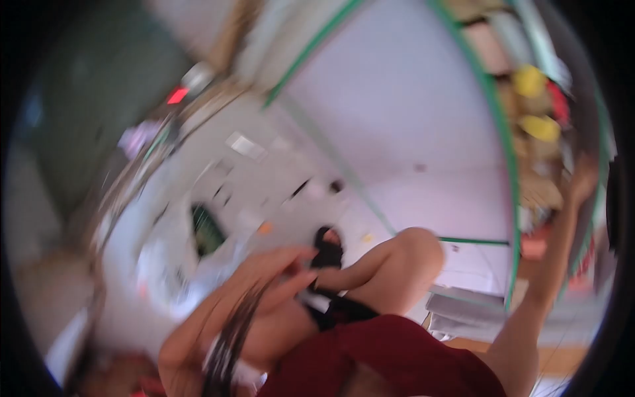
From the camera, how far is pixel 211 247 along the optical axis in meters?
0.476

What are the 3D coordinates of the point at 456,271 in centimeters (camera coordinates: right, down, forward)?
(70.5, 31.9, 77.7)

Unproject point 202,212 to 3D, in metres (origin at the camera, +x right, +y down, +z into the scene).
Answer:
(-0.303, 0.017, 0.502)

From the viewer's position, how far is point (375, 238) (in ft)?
2.698

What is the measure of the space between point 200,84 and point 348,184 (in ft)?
2.007

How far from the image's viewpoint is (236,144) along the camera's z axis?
1.832ft

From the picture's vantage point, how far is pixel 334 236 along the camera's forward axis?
0.689 meters

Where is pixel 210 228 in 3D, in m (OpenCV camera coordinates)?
(-0.275, 0.059, 0.500)

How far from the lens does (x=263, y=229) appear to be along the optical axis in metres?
0.604

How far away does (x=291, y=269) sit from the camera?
0.829ft

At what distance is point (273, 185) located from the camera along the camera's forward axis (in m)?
0.627

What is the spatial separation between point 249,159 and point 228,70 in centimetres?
33.1

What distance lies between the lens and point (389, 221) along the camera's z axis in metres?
0.752

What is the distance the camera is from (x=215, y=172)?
543 mm

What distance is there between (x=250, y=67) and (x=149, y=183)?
1.522ft

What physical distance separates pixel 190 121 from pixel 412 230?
65.9cm
